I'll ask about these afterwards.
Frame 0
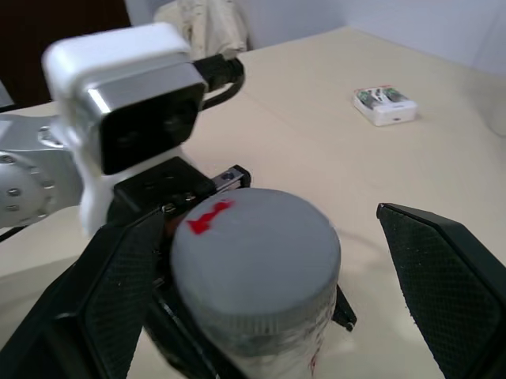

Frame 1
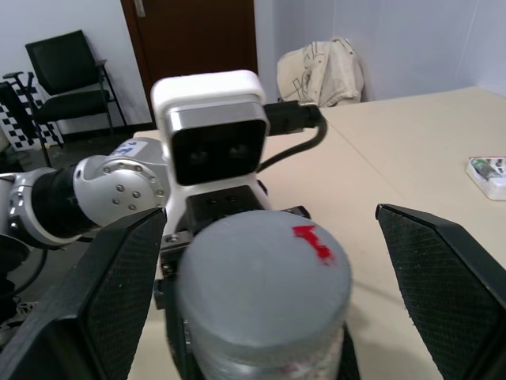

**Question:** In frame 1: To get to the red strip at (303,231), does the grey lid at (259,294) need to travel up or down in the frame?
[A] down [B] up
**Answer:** [B] up

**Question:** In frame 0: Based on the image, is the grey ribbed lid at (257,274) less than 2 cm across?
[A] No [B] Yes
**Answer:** [A] No

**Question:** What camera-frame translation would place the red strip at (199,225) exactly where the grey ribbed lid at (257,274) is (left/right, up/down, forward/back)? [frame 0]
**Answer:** 1.7 cm right, 1.1 cm down, 1.5 cm back.

